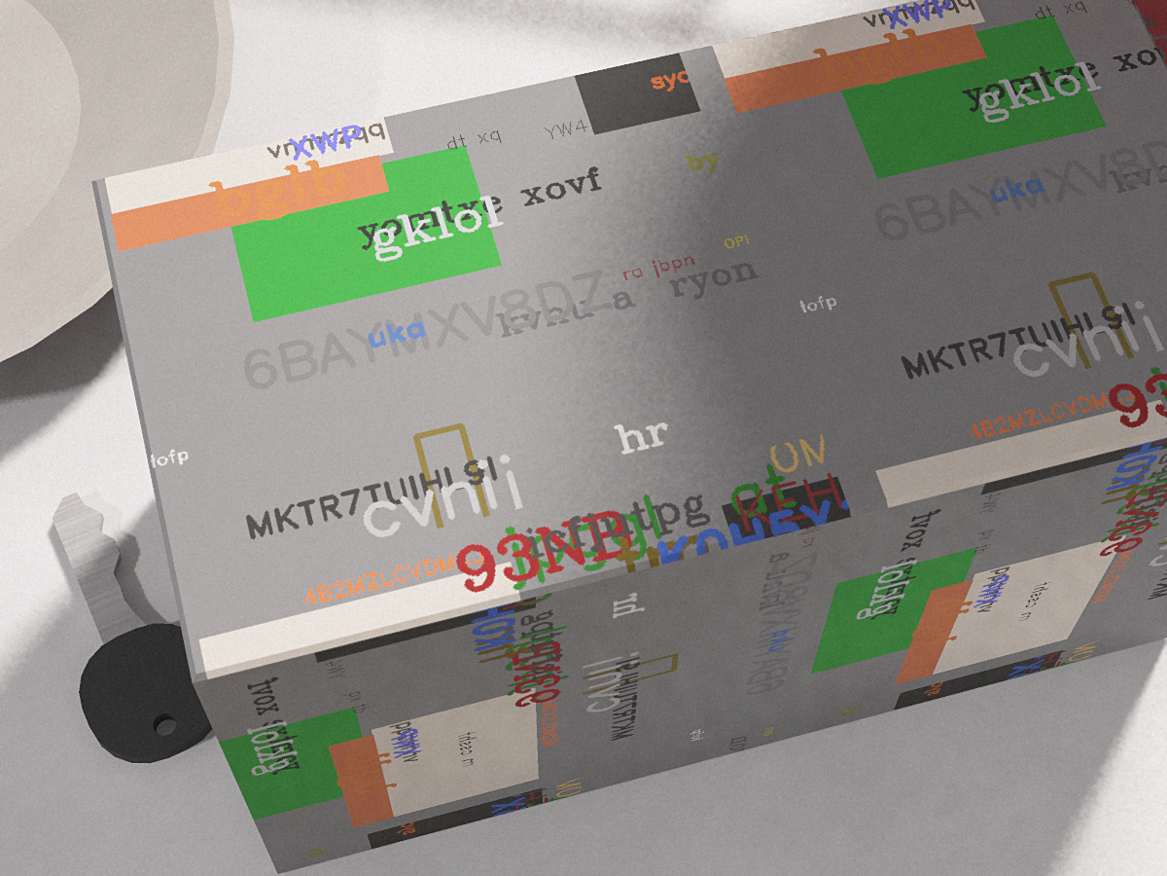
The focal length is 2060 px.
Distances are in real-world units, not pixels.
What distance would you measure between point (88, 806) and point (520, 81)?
6.65 inches

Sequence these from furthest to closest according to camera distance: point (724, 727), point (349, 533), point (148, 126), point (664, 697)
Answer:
point (148, 126)
point (724, 727)
point (664, 697)
point (349, 533)

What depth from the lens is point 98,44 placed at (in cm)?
41.5

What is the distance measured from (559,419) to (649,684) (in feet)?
0.170

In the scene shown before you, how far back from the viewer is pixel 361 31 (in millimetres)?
426

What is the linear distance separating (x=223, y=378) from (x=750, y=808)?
124 mm

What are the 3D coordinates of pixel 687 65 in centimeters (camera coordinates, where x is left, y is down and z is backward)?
(-1.6, -5.6, -31.0)

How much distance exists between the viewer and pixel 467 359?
0.939 ft

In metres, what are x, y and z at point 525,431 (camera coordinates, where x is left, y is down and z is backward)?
(0.008, -0.001, -0.281)

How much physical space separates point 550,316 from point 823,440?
42 millimetres

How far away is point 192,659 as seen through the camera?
0.265 meters

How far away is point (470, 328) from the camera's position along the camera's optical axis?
28.9 cm

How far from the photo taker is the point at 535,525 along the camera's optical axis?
0.901 feet

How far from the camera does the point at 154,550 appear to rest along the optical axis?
371 mm

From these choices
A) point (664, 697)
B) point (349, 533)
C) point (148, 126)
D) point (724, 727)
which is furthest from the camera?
point (148, 126)

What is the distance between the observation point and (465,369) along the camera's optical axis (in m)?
0.286

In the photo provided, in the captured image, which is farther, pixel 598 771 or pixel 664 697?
pixel 598 771

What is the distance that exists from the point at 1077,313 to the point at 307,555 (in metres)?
0.113

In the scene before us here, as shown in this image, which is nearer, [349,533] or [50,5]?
[349,533]

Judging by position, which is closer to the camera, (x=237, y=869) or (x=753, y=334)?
(x=753, y=334)

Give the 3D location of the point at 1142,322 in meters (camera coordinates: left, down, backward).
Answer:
(-0.079, -0.016, -0.290)

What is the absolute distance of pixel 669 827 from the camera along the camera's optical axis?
1.142 feet
